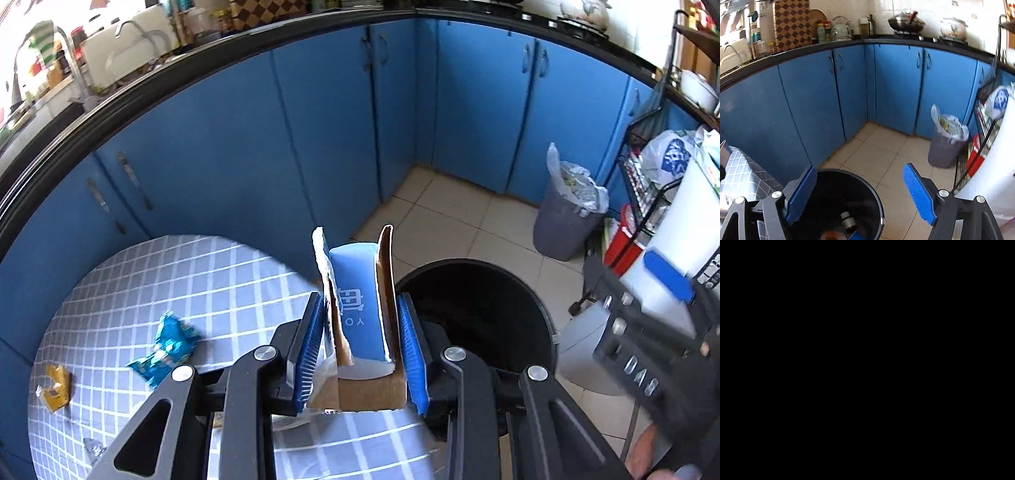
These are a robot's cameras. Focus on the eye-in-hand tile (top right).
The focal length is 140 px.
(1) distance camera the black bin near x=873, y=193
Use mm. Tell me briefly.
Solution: Maybe 253 mm.
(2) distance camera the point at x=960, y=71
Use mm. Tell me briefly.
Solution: Maybe 738 mm.
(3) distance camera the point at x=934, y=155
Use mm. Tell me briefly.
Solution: Maybe 892 mm.
